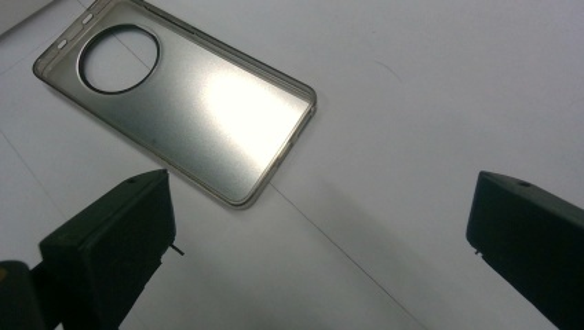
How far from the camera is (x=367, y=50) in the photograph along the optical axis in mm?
183

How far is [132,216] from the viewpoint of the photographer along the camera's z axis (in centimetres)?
7.1

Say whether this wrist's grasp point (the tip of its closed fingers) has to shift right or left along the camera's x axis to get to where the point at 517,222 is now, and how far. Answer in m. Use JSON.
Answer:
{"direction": "right", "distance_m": 0.049}

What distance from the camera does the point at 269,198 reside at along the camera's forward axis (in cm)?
15.8

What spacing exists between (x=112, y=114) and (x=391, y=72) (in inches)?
6.70

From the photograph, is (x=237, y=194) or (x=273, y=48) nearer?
(x=237, y=194)

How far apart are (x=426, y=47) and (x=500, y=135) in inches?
2.63

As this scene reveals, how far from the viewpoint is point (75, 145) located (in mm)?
177

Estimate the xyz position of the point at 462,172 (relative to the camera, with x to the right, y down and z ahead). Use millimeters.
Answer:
(89, 4, 154)

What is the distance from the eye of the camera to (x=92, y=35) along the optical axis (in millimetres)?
202

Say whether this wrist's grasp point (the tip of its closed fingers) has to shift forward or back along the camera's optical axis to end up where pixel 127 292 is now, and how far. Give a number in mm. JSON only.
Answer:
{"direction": "back", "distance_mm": 43}

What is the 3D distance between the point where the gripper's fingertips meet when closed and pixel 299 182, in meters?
0.05

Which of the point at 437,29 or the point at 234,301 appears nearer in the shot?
the point at 234,301

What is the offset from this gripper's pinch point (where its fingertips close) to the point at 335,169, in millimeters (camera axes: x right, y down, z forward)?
(15, -6, 48)

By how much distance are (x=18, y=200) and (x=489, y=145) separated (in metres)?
0.26

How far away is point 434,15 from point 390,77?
0.181 feet

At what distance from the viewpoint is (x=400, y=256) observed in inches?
5.67

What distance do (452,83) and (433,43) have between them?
0.096ft

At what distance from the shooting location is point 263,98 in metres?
0.18

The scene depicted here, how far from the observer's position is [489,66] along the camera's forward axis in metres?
0.17

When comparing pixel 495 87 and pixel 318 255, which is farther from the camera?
pixel 495 87

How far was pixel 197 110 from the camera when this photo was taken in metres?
0.18

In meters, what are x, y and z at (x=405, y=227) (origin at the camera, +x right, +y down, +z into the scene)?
(0.057, 0.031, 0.148)

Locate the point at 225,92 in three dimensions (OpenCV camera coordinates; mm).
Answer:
(-40, -44, 180)

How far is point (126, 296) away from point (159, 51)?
6.68 inches
